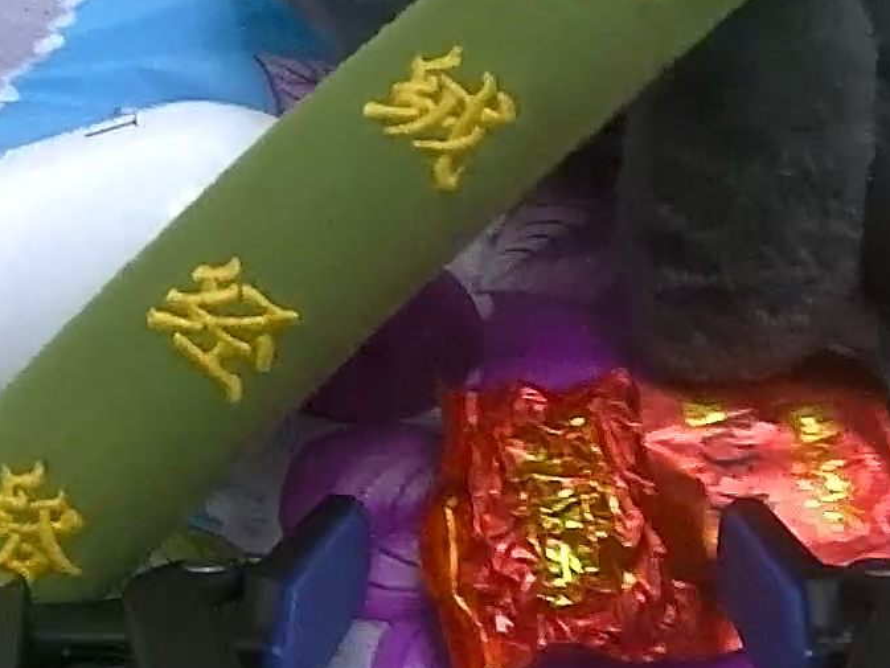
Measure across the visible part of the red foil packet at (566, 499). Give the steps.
Physical span ≈ 4.5 cm
Edge pixels: (553, 390), (585, 648)
Apparent span = √((585 − 553)² + (648 − 390)²) = 260 px
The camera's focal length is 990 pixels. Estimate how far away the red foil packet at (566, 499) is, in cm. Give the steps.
Distance = focal length × physical span ÷ apparent span = 990 × 4.5 ÷ 260 = 17.1 cm
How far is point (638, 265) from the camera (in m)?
0.180
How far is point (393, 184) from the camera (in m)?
0.116
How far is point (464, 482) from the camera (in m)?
0.165
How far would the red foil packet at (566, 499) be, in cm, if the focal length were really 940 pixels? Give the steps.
Distance = focal length × physical span ÷ apparent span = 940 × 4.5 ÷ 260 = 16.3 cm
